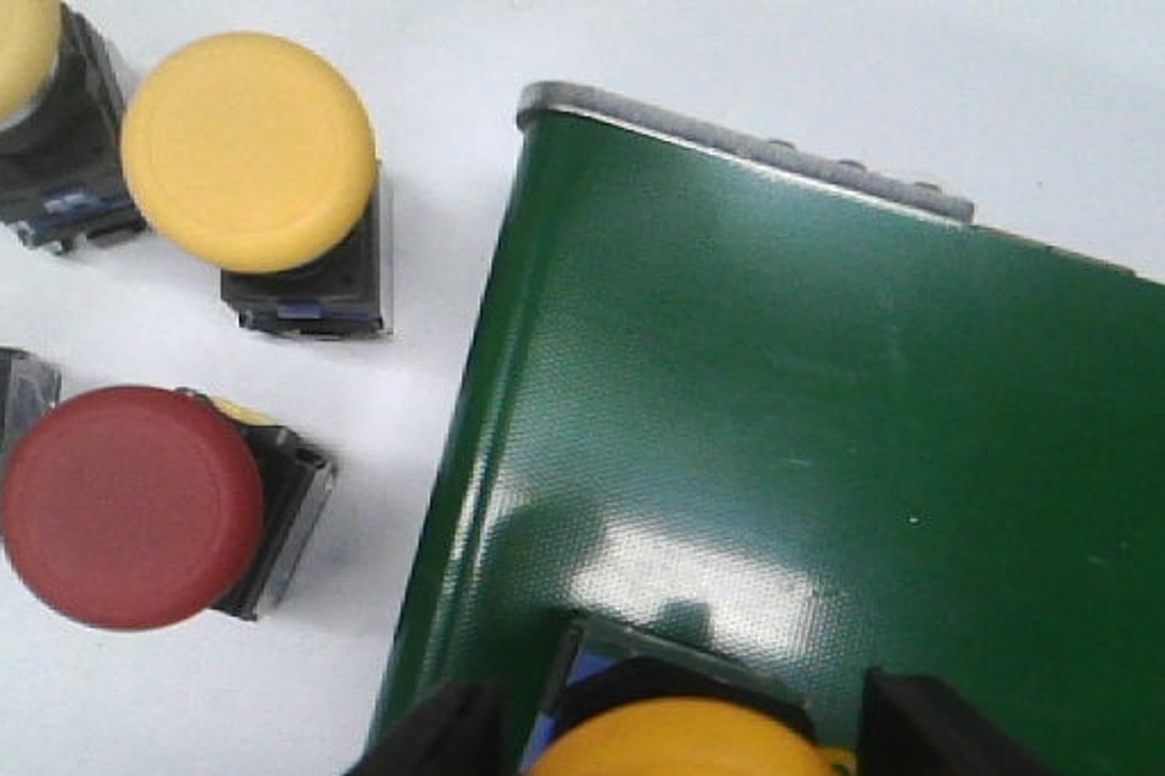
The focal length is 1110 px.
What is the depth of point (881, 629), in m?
0.195
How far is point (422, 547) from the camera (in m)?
0.190
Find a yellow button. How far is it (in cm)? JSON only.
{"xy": [246, 135], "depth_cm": 18.0}
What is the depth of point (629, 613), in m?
0.189
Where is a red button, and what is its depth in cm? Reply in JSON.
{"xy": [128, 490], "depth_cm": 17.4}
